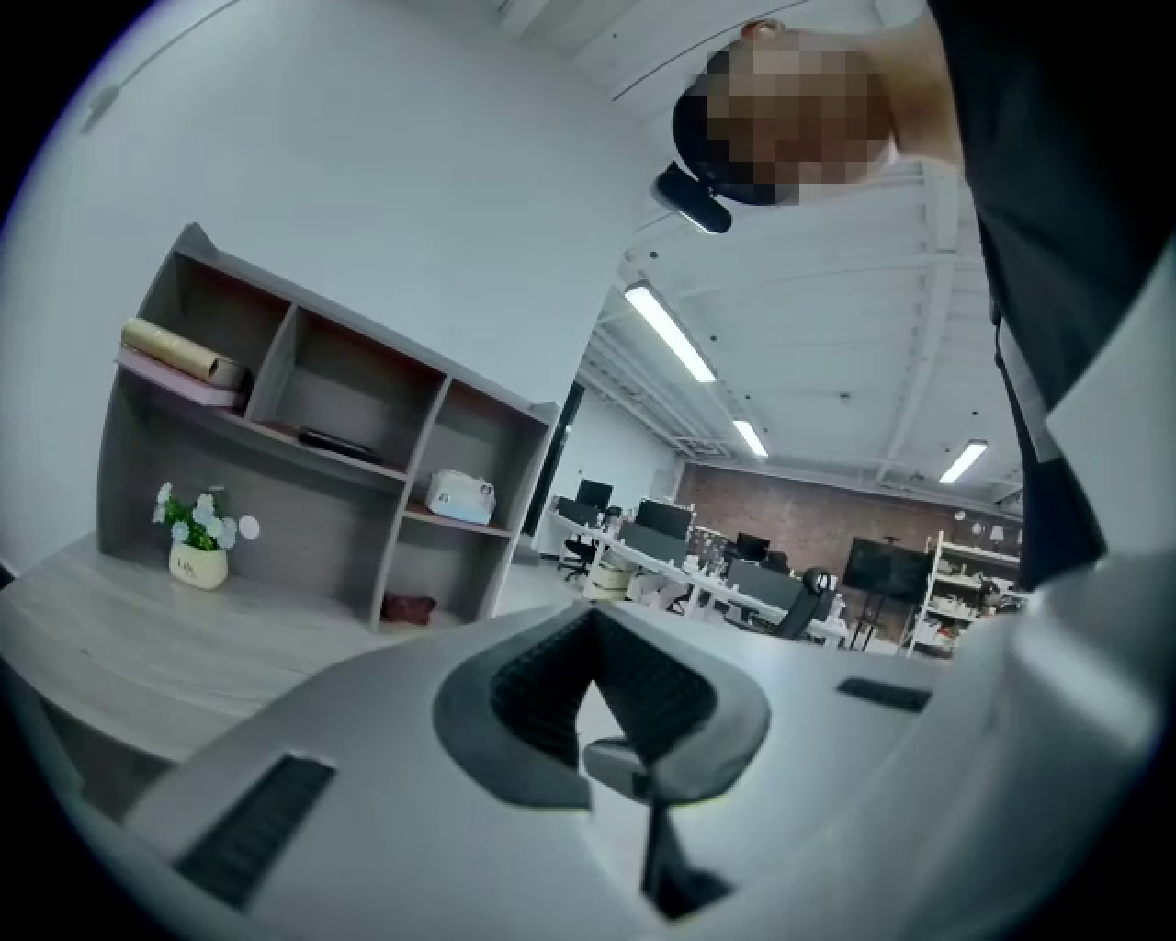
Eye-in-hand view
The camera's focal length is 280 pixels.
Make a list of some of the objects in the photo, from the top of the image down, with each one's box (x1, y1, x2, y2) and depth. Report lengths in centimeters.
1. ceiling light: [625, 283, 715, 382]; 164.1 cm
2. white tissue box: [426, 470, 496, 526]; 55.8 cm
3. black computer monitor: [575, 480, 614, 511]; 371.0 cm
4. black computer monitor: [634, 500, 693, 539]; 271.4 cm
5. black office chair: [557, 505, 623, 581]; 366.9 cm
6. black computer monitor: [735, 533, 770, 562]; 423.4 cm
7. black office chair: [761, 551, 790, 575]; 275.5 cm
8. black office chair: [739, 568, 832, 640]; 129.9 cm

